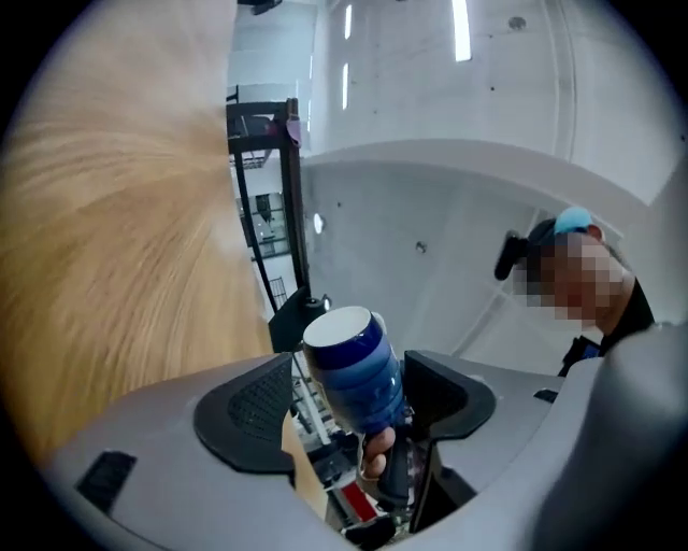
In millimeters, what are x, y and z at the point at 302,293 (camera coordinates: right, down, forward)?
(-231, 107, 815)

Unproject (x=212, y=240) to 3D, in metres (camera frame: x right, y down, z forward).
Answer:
(-0.220, -0.052, 0.217)

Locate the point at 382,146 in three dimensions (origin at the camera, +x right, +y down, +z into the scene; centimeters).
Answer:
(40.9, -148.6, 161.5)

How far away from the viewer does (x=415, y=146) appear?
4.109 ft

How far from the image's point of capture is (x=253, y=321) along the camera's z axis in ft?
1.280

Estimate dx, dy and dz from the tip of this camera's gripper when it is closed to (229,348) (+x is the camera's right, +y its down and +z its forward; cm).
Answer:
(-17.6, 5.4, 7.9)

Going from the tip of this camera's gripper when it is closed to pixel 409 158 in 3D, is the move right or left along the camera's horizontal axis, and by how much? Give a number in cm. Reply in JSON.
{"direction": "right", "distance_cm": 61.1}

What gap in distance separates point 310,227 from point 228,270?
6522 mm

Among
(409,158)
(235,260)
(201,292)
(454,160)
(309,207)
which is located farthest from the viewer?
(309,207)

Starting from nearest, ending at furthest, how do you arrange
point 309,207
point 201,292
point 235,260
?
point 201,292 → point 235,260 → point 309,207

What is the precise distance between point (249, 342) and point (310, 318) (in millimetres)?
634

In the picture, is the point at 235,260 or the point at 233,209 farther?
the point at 233,209

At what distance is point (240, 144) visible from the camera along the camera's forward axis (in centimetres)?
46.3

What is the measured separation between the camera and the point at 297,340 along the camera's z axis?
99.1 centimetres

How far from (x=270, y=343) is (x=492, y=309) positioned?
9.048 feet

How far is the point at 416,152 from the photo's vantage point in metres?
1.273

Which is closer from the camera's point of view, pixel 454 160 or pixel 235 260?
pixel 235 260

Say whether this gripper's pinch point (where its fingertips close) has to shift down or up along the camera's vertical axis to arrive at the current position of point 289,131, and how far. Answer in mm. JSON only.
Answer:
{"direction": "up", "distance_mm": 589}

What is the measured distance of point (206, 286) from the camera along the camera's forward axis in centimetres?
17.1

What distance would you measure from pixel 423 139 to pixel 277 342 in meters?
1.931

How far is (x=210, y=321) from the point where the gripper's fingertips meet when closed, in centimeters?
17.9

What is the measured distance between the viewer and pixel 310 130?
12.858 ft

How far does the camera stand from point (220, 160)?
0.292 meters

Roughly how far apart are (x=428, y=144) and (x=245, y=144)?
1439mm

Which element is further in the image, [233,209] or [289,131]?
[289,131]

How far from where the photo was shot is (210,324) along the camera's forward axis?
0.506 feet

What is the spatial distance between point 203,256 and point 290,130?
602mm
